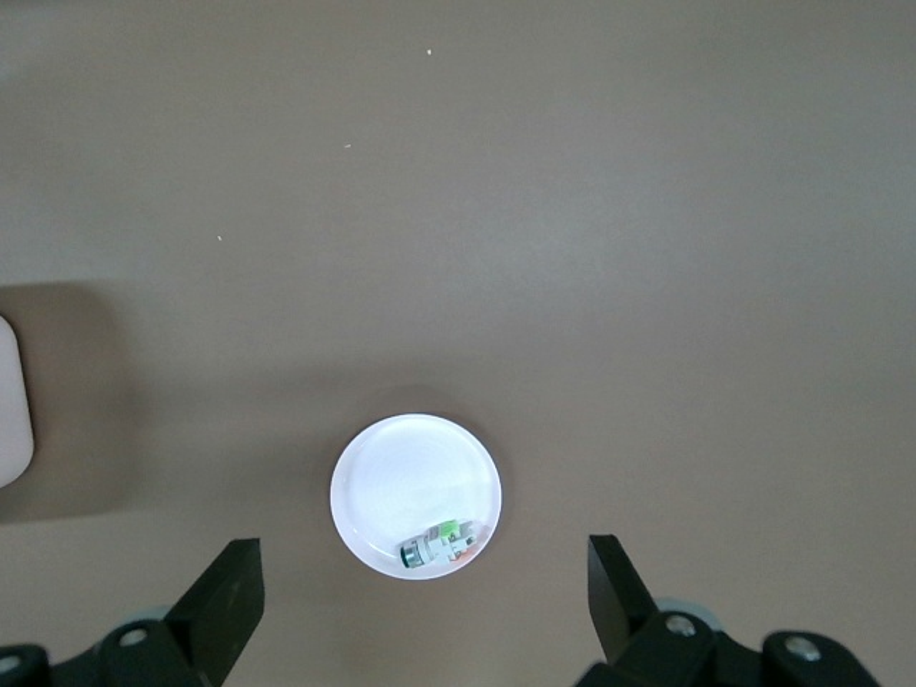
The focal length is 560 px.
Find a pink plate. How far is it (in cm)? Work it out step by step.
Location: (417, 494)
Opposite edges: (329, 497), (501, 497)
Apparent size = 501 - 329 = 172 px
Actual size ≈ 18.4 cm
Distance = focal length * actual size / apparent size = 560 * 18.4 / 172 = 59.9 cm
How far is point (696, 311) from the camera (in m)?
0.59
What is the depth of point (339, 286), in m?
0.59
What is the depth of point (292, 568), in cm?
61.6
